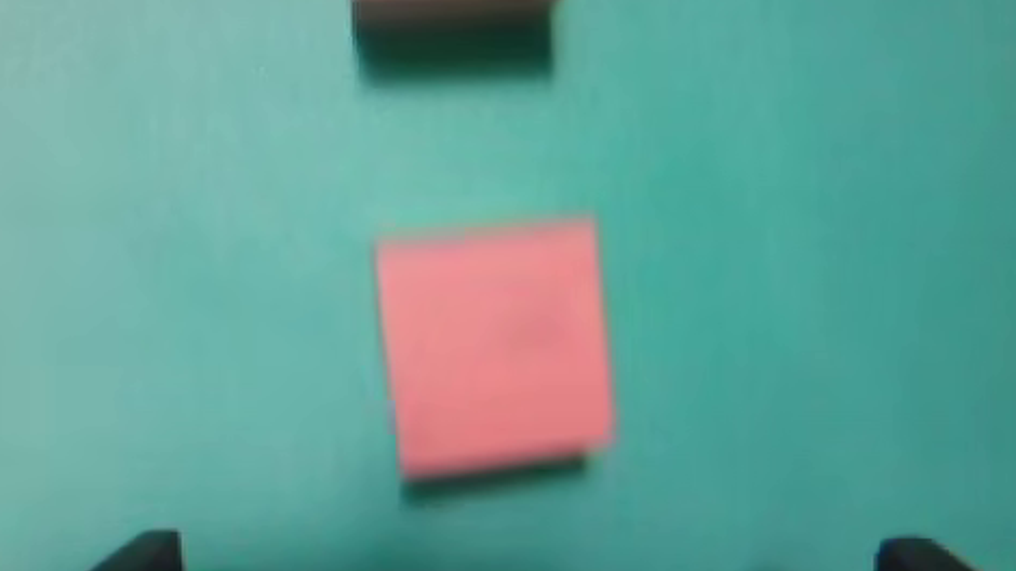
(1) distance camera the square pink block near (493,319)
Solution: About 14.6 centimetres.
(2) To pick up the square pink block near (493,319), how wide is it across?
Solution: About 3.0 centimetres.
